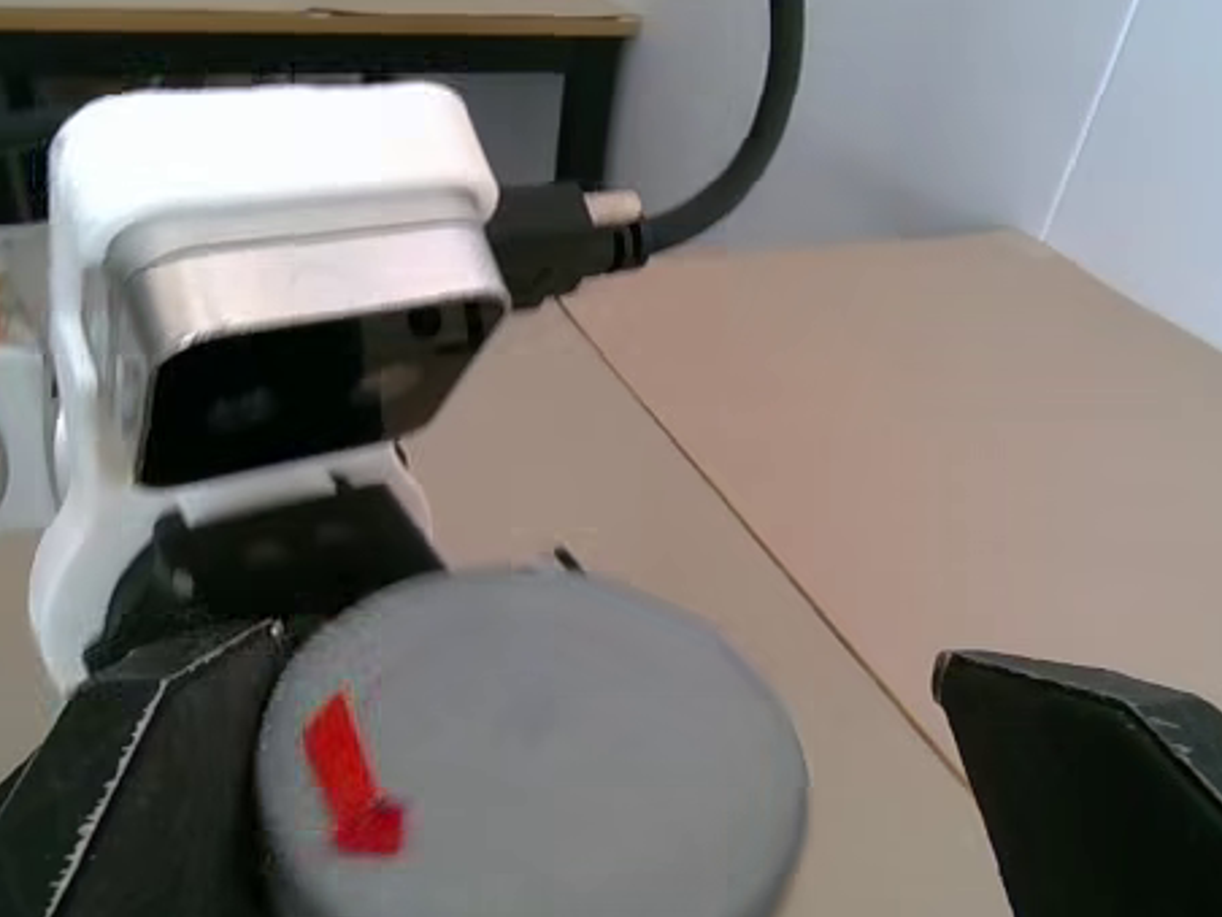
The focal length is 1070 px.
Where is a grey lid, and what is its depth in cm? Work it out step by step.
Position in the image: (525, 737)
Edge pixels: (264, 807), (803, 760)
Size in pixels = sqrt((803 - 264)**2 + (807 - 760)**2) = 541 px
Actual size ~ 4.4 cm
Depth = focal length * actual size / size in pixels = 1070 * 4.4 / 541 = 8.7 cm
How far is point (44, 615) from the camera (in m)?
0.151
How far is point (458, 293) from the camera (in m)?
0.113
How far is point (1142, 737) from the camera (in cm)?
7.3
